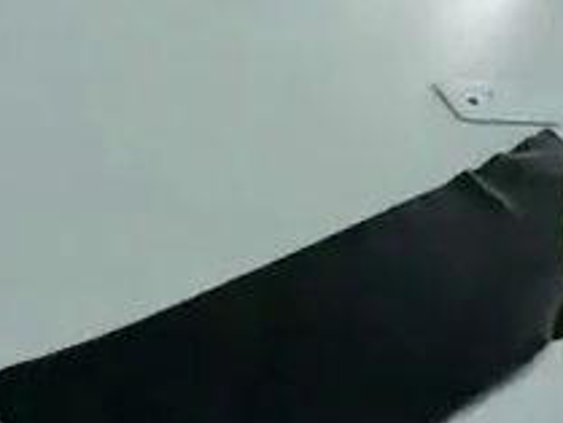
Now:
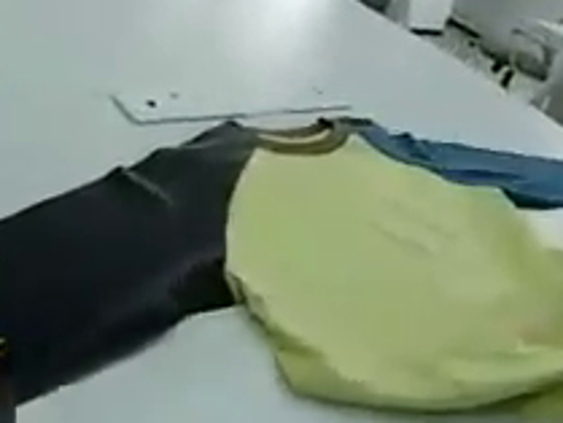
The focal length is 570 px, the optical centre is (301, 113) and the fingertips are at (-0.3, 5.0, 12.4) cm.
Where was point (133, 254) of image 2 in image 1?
[500, 268]
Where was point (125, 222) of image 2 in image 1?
[481, 231]
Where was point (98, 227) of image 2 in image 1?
[462, 236]
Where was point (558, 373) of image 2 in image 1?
out of view
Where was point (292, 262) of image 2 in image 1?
out of view
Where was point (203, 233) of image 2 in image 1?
[556, 251]
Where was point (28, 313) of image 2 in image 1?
[410, 324]
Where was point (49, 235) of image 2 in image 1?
[415, 240]
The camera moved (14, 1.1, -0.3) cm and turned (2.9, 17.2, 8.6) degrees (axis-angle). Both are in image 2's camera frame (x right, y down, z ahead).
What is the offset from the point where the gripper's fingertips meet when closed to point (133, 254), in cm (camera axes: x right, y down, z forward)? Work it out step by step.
Match in image 1: (500, 268)
Lens distortion: too large to triangulate
Estimated depth: about 33.7 cm
Right of the camera: about -10.5 cm
Down from the camera: about 8.8 cm
Offset = (right, down, depth) - fingertips = (-10.5, 8.8, 33.7) - (-0.3, 5.0, 12.4) = (-10.2, 3.8, 21.3) cm
Would closing now pinch that exact spot? no
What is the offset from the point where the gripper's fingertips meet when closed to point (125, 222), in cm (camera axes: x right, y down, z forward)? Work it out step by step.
Match in image 1: (481, 231)
Lens distortion: too large to triangulate
Estimated depth: about 36.1 cm
Right of the camera: about -11.7 cm
Down from the camera: about 7.3 cm
Offset = (right, down, depth) - fingertips = (-11.7, 7.3, 36.1) - (-0.3, 5.0, 12.4) = (-11.4, 2.3, 23.7) cm
Would closing now pinch that exact spot? no
